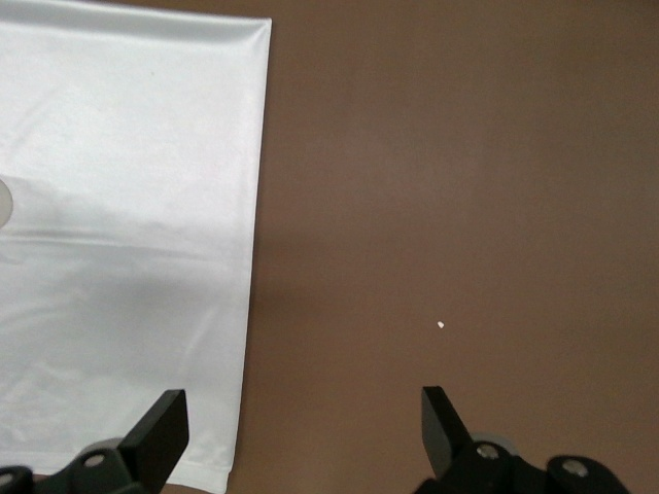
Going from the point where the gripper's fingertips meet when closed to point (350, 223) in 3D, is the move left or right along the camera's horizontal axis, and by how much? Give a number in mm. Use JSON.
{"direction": "right", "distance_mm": 38}

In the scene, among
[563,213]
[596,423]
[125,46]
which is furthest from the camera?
[596,423]

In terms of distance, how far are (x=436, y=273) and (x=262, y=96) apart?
0.357 m

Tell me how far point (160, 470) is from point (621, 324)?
0.700 meters

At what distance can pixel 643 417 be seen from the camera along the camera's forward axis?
63.1 cm

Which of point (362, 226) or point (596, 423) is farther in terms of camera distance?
point (596, 423)

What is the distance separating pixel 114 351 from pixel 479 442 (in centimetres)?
62.4

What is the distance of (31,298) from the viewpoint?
585 millimetres

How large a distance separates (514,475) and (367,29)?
57.5cm

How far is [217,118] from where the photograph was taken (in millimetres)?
558

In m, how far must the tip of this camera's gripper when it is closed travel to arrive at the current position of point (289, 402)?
0.490

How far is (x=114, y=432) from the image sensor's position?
0.617 m

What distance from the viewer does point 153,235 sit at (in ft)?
1.896

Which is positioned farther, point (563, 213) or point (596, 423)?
point (596, 423)

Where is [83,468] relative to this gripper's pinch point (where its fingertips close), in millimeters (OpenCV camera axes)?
(-52, -4, -64)

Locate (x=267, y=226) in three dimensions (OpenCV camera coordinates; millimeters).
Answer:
(-94, -32, 580)

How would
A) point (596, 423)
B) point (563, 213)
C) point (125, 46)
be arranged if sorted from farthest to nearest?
point (596, 423)
point (563, 213)
point (125, 46)

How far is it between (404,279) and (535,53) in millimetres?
370

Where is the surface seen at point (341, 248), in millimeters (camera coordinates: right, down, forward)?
(14, 0, 586)

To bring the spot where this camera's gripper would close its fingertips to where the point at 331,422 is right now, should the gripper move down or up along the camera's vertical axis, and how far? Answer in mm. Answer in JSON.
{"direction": "down", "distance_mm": 213}

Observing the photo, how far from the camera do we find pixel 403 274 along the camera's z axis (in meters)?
0.593

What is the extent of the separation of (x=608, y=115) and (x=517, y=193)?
0.169m

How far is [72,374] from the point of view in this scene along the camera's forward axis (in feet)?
1.977

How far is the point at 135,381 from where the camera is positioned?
1.990ft

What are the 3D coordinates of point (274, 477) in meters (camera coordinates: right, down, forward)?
(-0.092, 0.365, 0.632)

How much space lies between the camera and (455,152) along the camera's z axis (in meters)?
0.571
